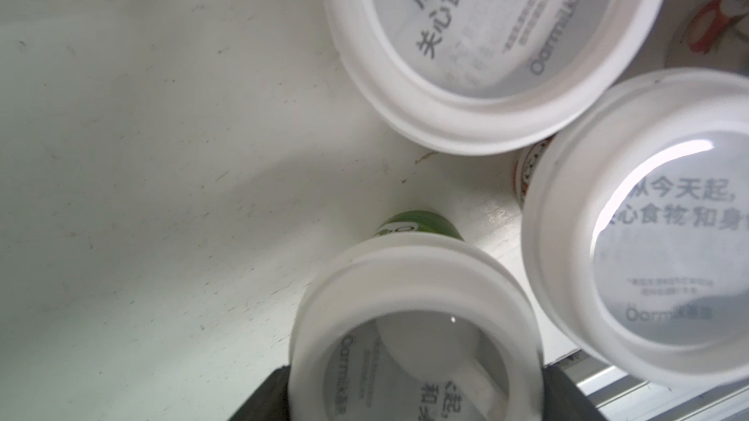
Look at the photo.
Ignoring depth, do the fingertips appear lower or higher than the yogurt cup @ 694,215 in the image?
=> In the image, the fingertips appear lower than the yogurt cup @ 694,215.
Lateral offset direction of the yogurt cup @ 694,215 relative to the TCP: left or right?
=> Right for the yogurt cup @ 694,215.
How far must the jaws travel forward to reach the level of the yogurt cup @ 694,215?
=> 0.4 in in the pointing direction.
